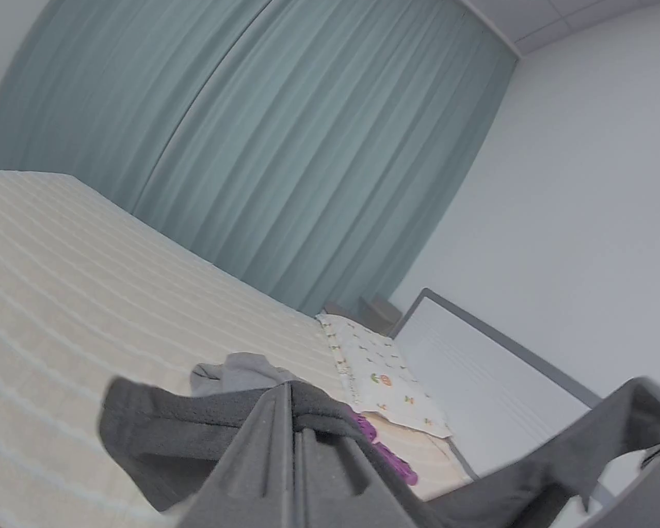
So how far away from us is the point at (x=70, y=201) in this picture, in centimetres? 73 centimetres
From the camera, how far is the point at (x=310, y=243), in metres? 1.60 metres
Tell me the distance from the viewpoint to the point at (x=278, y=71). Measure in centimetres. 132 centimetres
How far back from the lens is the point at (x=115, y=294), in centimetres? 53 centimetres
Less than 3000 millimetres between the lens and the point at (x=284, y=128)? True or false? true
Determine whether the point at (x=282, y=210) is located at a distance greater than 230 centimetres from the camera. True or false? false
